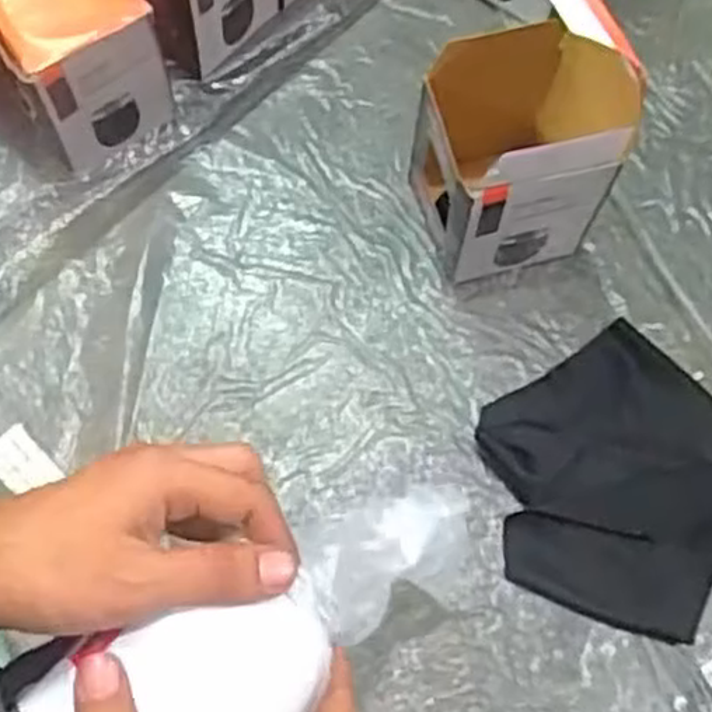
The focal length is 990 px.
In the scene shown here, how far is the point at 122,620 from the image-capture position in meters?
0.384

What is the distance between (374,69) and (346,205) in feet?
0.413

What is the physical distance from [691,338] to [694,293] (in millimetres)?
33

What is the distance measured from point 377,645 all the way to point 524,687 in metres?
0.084

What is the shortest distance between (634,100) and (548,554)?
268 millimetres

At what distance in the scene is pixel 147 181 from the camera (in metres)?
0.701

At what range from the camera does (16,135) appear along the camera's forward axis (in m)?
0.700

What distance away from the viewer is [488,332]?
26.11 inches

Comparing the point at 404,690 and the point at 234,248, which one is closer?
the point at 404,690

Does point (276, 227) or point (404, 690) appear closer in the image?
point (404, 690)

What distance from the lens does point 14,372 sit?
0.637m

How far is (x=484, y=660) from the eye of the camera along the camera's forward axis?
0.593m

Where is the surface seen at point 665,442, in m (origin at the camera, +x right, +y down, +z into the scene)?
(0.183, 0.048, 0.622)

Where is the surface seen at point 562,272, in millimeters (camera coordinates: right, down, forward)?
(138, -59, 677)

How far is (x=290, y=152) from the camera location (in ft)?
2.320

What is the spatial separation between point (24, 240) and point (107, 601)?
1.251 ft

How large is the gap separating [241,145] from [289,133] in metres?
0.037

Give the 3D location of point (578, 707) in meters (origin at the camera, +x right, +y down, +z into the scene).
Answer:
(0.120, 0.189, 0.590)

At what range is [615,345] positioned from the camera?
66.0 centimetres

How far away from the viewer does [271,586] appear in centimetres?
39.9
